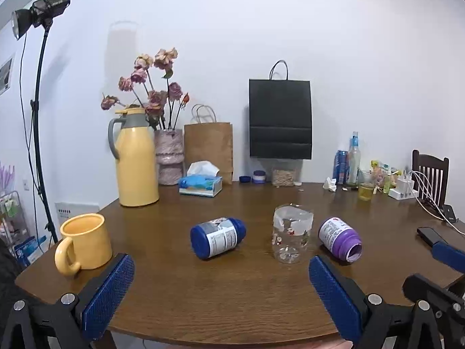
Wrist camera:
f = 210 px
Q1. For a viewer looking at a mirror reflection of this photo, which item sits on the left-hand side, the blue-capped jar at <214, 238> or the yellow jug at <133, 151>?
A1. the blue-capped jar

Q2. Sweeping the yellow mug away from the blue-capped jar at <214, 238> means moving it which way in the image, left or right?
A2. left

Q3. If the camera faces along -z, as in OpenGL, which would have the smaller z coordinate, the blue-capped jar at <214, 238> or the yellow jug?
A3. the yellow jug

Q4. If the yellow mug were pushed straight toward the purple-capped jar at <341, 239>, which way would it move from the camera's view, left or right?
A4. right

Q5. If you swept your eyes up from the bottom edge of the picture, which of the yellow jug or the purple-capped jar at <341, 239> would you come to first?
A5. the purple-capped jar

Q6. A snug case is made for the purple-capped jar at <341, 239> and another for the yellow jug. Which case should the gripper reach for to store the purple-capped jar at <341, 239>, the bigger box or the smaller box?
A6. the smaller box

